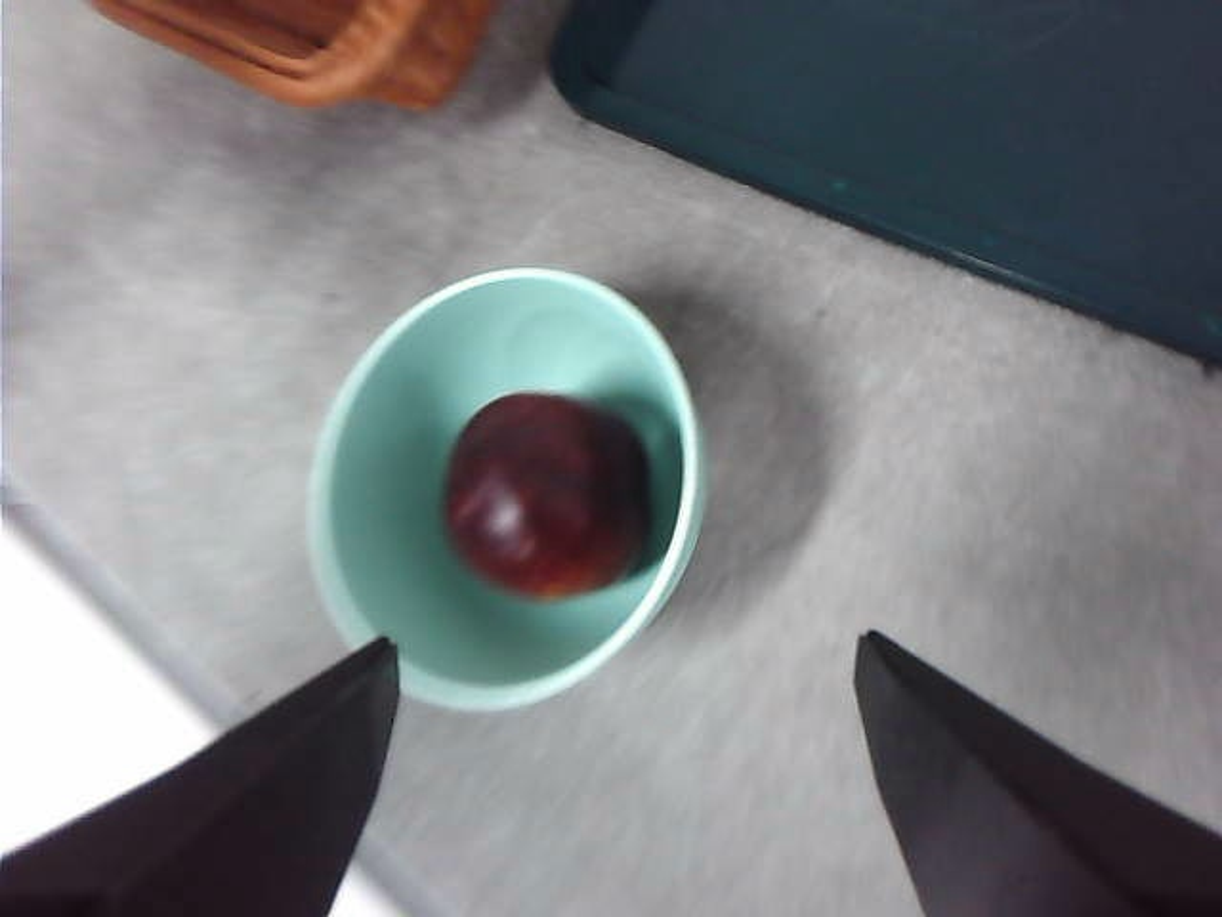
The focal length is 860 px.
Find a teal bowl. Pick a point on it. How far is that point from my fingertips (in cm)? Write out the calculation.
Where the fingertips would meet: at (633, 662), depth ~ 12.3 cm
Teal bowl: at (527, 329), depth ~ 26.7 cm
Forward = object depth - fingertip depth = 26.7 - 12.3 = 14.4 cm
Right of the fingertips ~ -3.2 cm
Down from the fingertips ~ -6.9 cm
Distance = sqrt(forward**2 + right**2 + down**2) = sqrt(14.4**2 + (-3.2)**2 + (-6.9)**2) = 16.3 cm
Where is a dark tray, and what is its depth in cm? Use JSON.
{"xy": [1033, 144], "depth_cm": 24.9}
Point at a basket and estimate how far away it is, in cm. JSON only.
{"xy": [375, 56], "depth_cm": 28.2}
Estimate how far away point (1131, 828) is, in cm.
7.4
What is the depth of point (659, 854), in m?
0.255
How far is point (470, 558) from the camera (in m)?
0.240
